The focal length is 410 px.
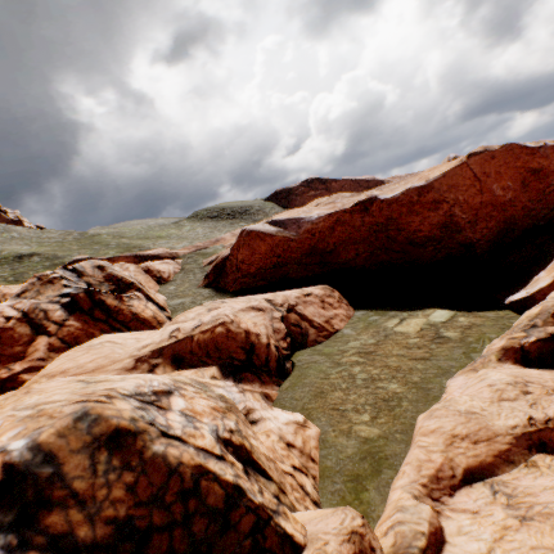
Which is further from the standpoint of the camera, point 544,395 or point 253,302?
point 253,302

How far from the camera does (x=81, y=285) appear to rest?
93.5 ft

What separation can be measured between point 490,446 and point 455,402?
190 centimetres

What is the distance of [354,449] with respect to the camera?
49.8 ft

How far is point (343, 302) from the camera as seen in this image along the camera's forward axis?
29924mm

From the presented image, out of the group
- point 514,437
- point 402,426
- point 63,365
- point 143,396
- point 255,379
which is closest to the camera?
point 143,396

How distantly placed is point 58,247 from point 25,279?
15.6 meters

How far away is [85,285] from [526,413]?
1093 inches

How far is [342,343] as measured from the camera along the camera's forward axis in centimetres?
2499

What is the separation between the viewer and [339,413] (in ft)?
57.4

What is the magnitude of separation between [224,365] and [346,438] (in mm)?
6783

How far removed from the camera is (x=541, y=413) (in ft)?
41.9

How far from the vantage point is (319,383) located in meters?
20.0

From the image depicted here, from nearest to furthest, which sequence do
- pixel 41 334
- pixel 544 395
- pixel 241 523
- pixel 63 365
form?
pixel 241 523 → pixel 544 395 → pixel 63 365 → pixel 41 334

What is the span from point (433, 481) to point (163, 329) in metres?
17.3

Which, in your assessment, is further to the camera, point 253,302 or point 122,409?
point 253,302

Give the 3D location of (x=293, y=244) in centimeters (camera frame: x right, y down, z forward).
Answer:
(145, -262, 3663)

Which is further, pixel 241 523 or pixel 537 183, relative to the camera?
pixel 537 183

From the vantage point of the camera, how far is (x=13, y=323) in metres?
24.0

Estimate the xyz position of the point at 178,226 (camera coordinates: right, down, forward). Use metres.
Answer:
(-17.99, -8.68, 76.21)

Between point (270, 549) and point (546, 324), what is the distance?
15.9 metres

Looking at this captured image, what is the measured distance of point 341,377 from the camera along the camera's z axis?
67.5 feet

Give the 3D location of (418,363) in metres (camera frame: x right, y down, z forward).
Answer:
(7.46, 4.62, 21.35)
